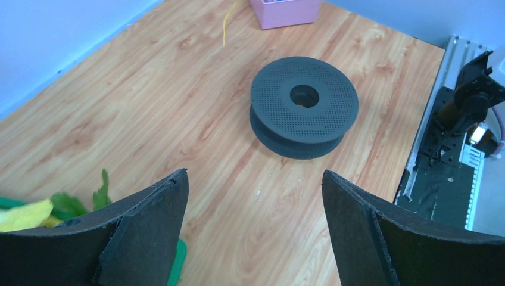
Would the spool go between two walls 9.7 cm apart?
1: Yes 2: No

2

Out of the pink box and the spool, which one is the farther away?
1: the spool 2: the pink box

2

